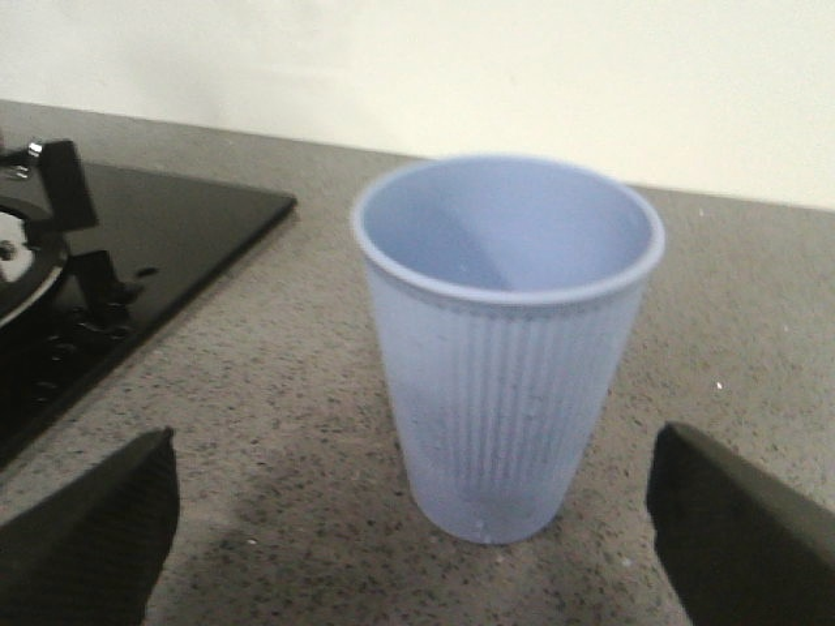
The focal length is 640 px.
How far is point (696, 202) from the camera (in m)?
0.415
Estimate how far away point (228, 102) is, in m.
0.509
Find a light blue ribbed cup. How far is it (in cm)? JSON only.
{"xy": [504, 352], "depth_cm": 15.2}
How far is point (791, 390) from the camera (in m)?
0.275
